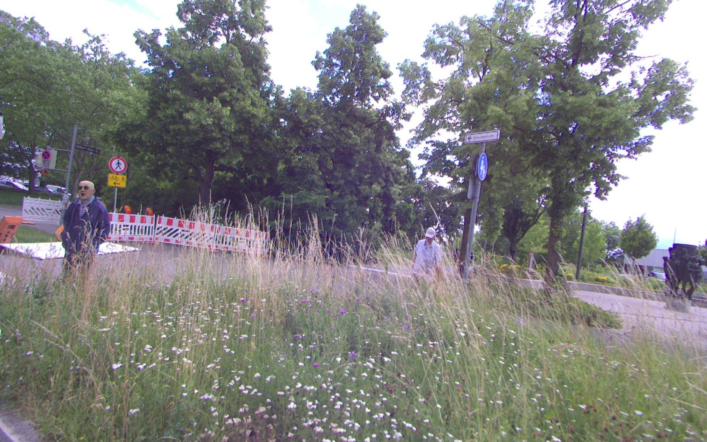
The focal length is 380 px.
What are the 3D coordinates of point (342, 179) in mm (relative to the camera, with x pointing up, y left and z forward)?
(1790, 481, 17433)

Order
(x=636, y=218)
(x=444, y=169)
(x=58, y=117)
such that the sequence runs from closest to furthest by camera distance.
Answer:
(x=444, y=169) → (x=58, y=117) → (x=636, y=218)

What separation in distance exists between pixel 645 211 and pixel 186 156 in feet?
111

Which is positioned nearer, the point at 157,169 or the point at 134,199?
the point at 134,199

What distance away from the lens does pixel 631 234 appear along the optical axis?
30341mm

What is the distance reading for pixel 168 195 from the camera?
740 inches

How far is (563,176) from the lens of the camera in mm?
11072

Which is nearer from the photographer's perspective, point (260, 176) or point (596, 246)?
point (260, 176)

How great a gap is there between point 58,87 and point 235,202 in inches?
727

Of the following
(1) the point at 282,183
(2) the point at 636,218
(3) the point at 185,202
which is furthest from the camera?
(2) the point at 636,218

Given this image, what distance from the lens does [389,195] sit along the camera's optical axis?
19765 millimetres

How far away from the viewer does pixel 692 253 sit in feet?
63.6

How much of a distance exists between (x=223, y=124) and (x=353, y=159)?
614 cm

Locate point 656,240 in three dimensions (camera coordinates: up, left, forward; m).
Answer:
(-1.48, -24.23, 30.24)

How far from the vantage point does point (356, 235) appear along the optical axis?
19552 mm

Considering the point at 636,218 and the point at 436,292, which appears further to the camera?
the point at 636,218

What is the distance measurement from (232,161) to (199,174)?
12.8 ft

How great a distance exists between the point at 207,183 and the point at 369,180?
26.0 ft

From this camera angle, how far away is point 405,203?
3879cm

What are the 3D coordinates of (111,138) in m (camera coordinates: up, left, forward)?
(3.17, 9.66, 15.61)

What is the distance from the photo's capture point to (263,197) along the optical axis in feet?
57.9

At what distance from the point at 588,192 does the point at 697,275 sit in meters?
14.3

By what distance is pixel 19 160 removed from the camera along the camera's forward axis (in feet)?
155
